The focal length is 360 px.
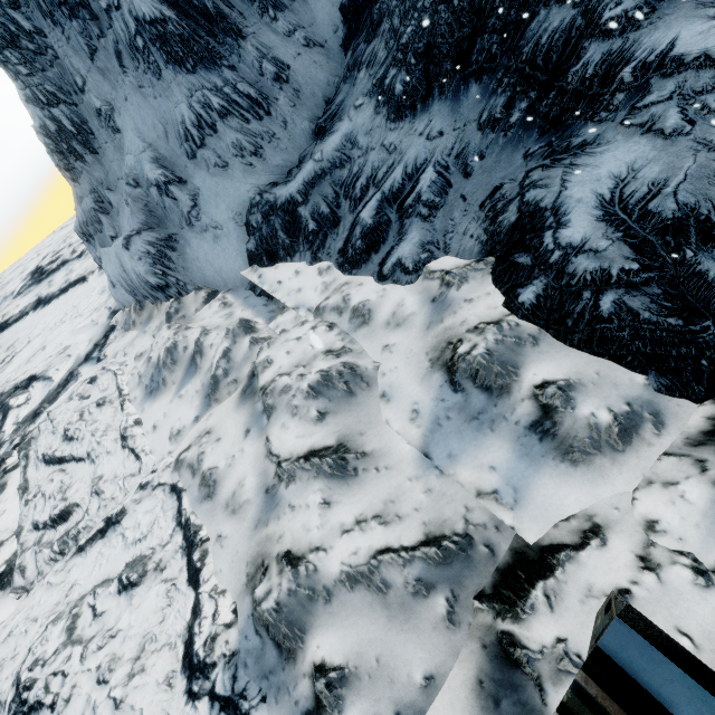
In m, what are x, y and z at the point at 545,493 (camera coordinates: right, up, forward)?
(2.64, -1.90, 5.02)

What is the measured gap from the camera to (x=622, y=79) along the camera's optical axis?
223 inches

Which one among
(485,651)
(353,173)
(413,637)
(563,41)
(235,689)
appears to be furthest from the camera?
(353,173)

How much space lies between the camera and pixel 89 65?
12.8 m

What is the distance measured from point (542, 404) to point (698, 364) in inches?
80.2

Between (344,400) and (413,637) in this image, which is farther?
(344,400)

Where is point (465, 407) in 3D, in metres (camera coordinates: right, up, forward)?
(1.84, -0.85, 6.10)

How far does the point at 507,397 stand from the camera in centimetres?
572

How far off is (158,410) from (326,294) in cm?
598

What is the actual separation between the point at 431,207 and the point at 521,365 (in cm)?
444

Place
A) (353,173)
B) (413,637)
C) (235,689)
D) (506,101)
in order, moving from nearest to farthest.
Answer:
(413,637) → (235,689) → (506,101) → (353,173)

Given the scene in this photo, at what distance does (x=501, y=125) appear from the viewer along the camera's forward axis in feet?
24.6

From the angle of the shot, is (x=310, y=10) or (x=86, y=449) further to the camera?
(x=310, y=10)

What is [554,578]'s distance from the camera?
4.18 metres

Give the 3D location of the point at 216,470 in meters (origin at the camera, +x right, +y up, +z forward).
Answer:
(-3.06, -2.45, 7.73)

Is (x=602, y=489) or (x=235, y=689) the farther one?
(x=235, y=689)

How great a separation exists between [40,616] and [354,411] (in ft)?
27.1

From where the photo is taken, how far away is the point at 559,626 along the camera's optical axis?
3.94 meters

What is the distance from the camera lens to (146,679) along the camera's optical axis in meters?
6.07

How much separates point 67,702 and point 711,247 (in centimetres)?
1251

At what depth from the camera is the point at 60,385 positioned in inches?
546

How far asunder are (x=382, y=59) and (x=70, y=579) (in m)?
15.7

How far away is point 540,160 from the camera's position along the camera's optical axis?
21.9 ft
